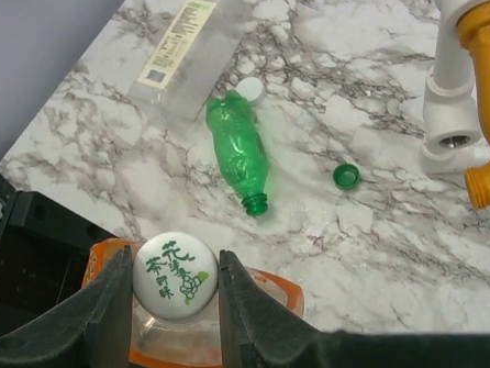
Tell me the width of the loose green cap near column 347, row 175 in the real world.
A: 4.6 cm B: 3.1 cm
B
Can the hand, opened 2 cm, get around the green bottle near column 236, row 152?
A: Yes B: No
B
What length does the green bottle near column 236, row 152 have?
A: 28.1 cm B: 15.3 cm
B
the bench near column 370, row 267 vs the printed white cap near column 176, row 270, which is further away
A: the printed white cap B: the bench
B
Tell me the distance from the viewpoint to the loose green cap near column 347, row 175.
A: 50.3 cm B: 92.0 cm C: 27.5 cm
A
